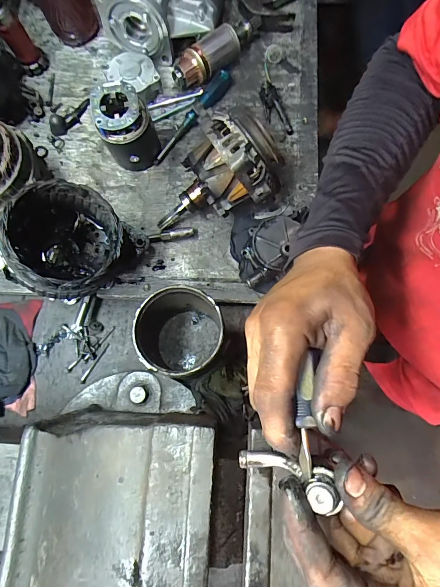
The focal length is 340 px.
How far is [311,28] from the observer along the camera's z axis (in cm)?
61.5

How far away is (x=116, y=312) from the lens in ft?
1.783

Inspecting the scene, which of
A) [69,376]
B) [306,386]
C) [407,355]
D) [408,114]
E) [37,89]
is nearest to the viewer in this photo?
[306,386]

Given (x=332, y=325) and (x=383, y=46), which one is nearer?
(x=332, y=325)

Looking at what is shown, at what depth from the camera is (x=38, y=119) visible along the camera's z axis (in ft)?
1.887

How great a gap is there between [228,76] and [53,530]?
0.646 m

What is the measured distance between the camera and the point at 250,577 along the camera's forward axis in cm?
22.1

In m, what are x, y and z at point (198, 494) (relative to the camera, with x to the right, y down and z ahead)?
(-0.015, 0.137, 0.232)

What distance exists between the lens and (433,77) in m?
0.281

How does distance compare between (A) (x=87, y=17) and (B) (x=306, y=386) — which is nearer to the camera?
(B) (x=306, y=386)

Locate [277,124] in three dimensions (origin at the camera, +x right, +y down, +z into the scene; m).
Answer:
(0.098, -0.286, 0.575)

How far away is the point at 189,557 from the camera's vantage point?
0.735 ft

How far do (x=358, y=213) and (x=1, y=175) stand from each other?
0.425 meters

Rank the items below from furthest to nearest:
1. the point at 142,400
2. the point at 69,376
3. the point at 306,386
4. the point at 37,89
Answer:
the point at 37,89, the point at 69,376, the point at 142,400, the point at 306,386

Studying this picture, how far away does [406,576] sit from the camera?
0.175 m

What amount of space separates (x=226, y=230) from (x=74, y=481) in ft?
1.266

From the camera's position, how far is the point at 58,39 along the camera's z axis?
0.589 metres

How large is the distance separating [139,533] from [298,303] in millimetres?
193

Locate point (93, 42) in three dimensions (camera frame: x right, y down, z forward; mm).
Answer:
(-224, -443, 601)

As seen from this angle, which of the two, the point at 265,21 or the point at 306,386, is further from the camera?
the point at 265,21

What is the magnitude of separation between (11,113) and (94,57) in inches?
7.09

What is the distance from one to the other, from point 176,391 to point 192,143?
0.401m

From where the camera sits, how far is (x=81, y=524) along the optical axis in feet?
0.830
